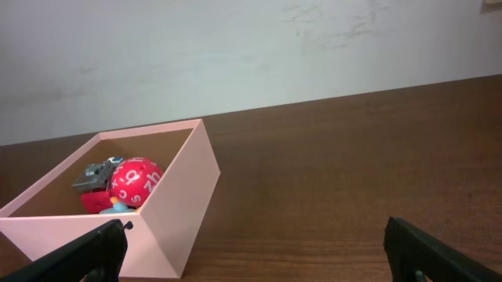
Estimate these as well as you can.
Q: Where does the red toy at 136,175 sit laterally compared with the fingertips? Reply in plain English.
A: The left/right displacement of the red toy at 136,175 relative to the tool tip is 13.8 cm to the left.
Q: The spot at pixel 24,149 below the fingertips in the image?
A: No.
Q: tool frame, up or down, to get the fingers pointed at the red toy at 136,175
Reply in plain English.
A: For pointing at the red toy at 136,175, the required vertical shift in the gripper's own frame is down.
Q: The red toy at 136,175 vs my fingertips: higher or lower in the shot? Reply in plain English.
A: In the shot, the red toy at 136,175 appears higher than the fingertips.
